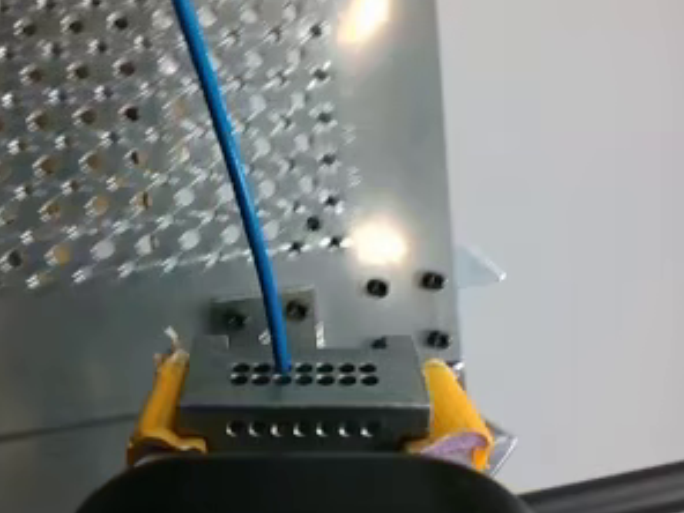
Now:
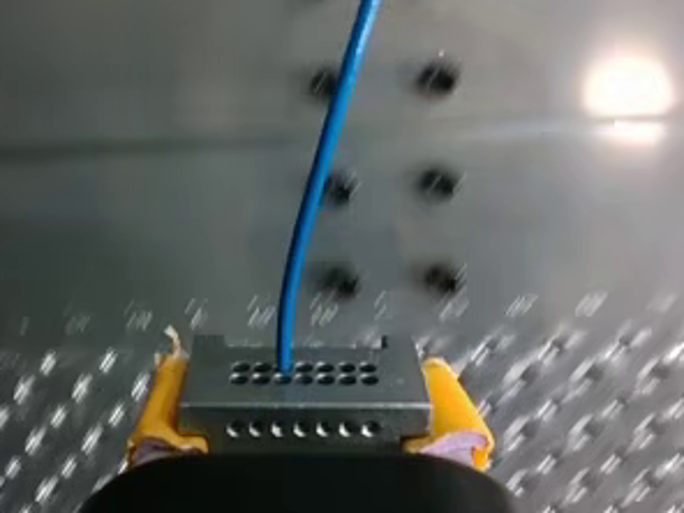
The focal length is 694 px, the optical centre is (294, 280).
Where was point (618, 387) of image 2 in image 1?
out of view
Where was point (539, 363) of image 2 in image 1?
out of view
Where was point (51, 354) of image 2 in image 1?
out of view
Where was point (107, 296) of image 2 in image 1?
out of view
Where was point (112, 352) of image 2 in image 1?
out of view
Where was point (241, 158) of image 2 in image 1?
out of view
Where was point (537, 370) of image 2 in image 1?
out of view
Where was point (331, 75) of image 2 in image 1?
out of view
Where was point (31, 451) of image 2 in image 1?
out of view
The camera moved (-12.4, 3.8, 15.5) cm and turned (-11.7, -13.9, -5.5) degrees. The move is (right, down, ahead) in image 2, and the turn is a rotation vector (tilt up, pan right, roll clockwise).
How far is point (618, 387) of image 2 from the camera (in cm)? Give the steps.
In image 1: out of view, so can't triangulate
Depth ≈ 21.7 cm
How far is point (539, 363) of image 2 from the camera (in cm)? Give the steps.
In image 1: out of view, so can't triangulate
Depth ≈ 21.7 cm
